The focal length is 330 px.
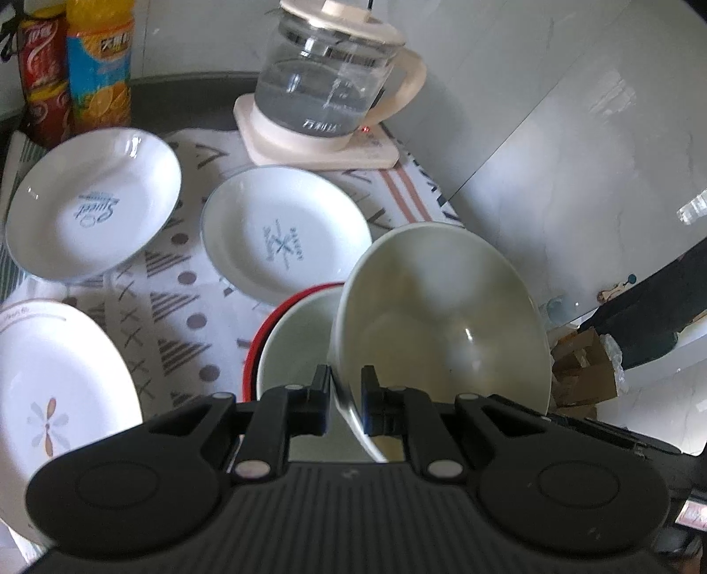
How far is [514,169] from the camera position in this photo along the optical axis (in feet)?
2.99

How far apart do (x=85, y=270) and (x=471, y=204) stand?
114.1cm

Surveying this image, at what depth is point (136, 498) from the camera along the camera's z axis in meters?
0.04

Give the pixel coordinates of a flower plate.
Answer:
(49, 398)

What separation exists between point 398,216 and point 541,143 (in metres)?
0.72

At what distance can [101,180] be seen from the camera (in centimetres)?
28.5

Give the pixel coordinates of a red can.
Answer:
(42, 84)

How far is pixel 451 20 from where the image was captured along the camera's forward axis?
0.42 m

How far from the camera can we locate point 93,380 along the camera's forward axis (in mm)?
202

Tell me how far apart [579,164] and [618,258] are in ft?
0.95

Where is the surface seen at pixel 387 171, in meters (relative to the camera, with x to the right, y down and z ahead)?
(0.058, -0.188, 0.479)

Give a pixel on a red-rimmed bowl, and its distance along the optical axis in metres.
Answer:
[254, 354], 0.206 metres

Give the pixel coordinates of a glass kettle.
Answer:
(327, 88)

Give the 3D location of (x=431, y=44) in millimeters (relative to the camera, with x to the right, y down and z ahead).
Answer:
(155, -468, 473)

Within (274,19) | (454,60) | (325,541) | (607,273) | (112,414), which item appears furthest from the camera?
(607,273)

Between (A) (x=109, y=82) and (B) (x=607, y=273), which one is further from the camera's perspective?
(B) (x=607, y=273)

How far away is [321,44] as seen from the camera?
266 millimetres

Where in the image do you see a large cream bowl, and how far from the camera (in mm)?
[442, 318], 225 mm

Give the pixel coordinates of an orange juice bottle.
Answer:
(100,66)

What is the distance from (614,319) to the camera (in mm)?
1290

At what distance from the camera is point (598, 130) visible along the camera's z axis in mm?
631

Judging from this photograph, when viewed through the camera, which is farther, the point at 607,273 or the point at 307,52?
the point at 607,273

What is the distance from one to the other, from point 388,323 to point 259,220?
0.676ft
